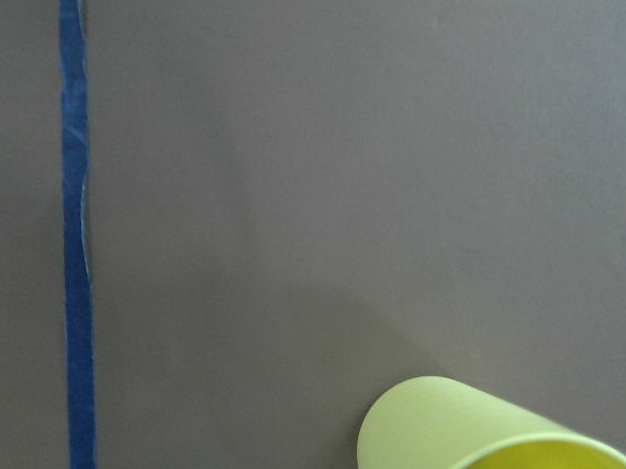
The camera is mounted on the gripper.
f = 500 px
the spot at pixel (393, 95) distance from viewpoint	0.197 m
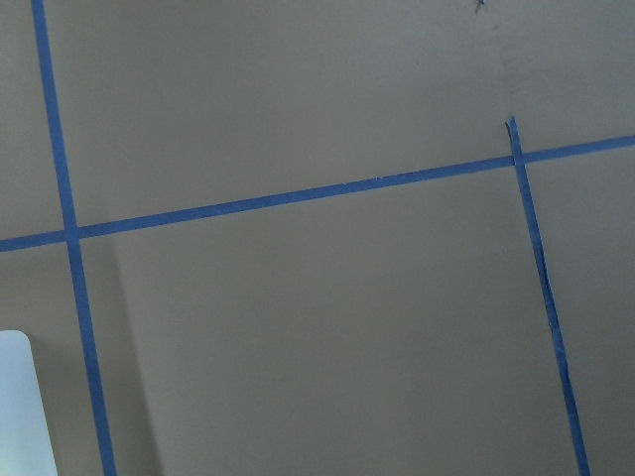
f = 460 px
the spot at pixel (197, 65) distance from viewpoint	0.403 m
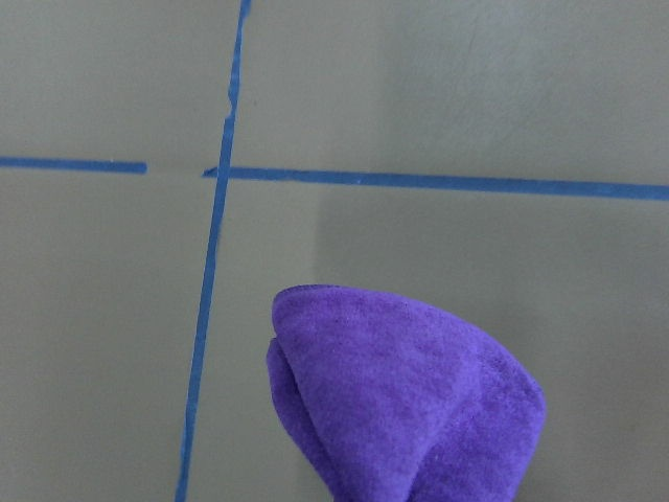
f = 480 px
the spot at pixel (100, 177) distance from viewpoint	0.428 m
